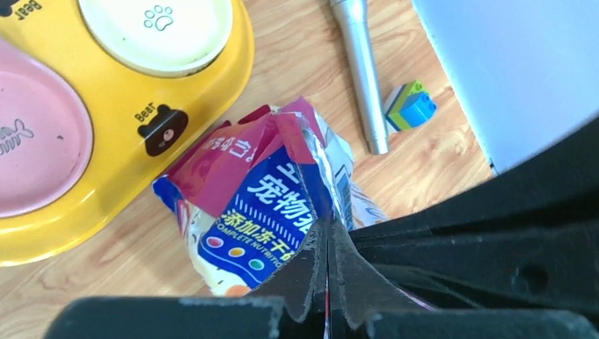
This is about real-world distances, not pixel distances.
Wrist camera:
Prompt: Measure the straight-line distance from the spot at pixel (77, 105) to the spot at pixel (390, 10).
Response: 43.7 centimeters

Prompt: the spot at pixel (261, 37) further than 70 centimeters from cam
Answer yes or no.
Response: no

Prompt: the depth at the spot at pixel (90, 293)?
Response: 35.9 centimeters

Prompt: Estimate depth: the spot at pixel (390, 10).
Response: 56.4 centimeters

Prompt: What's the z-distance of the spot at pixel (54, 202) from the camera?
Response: 31.7 centimeters

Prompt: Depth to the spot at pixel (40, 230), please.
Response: 31.8 centimeters

